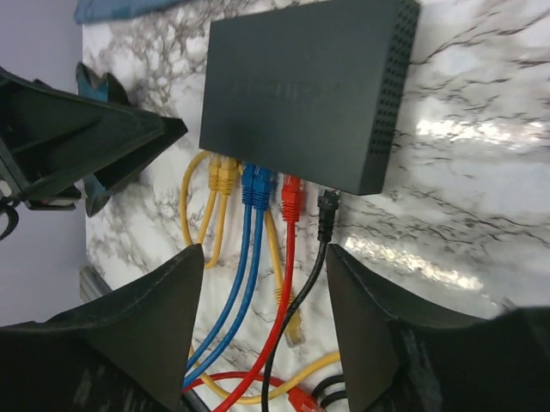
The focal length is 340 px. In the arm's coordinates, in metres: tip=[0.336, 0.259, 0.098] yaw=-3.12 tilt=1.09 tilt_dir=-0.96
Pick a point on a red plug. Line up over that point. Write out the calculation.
Red plug: at (290, 197)
Spot straight below the gripper: (364, 235)
Error right in the image ≈ -0.044 m
Error up in the image ≈ 0.023 m
Image right, in the arm's axes = (cos(yaw), sin(yaw)) = (cos(-3.12), sin(-3.12)) = (-1.000, -0.022)
Image up, in the arm's axes = (-sin(yaw), cos(yaw)) = (0.022, -1.000)
Move = error right × image right + error up × image up = -0.044 × (-1.000, -0.022) + 0.023 × (0.022, -1.000) = (0.045, -0.022) m
Target = tip + move = (0.336, 0.259) + (0.045, -0.022) = (0.381, 0.237) m
Length of the move = √(0.045² + (-0.022)²) = 0.050 m
Lined up before moving (within 0.02 m)? 0.050 ≥ 0.02, so no
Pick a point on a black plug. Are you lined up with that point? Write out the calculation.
Black plug: at (327, 211)
Spot straight below the gripper: (364, 235)
Error right in the image ≈ -0.015 m
Error up in the image ≈ 0.015 m
Image right, in the arm's axes = (cos(yaw), sin(yaw)) = (cos(-3.12), sin(-3.12)) = (-1.000, -0.022)
Image up, in the arm's axes = (-sin(yaw), cos(yaw)) = (0.022, -1.000)
Move = error right × image right + error up × image up = -0.015 × (-1.000, -0.022) + 0.015 × (0.022, -1.000) = (0.015, -0.015) m
Target = tip + move = (0.336, 0.259) + (0.015, -0.015) = (0.351, 0.244) m
Length of the move = √(0.015² + (-0.015)²) = 0.021 m
Lined up (within 0.02 m)? 0.021 ≥ 0.02, so no
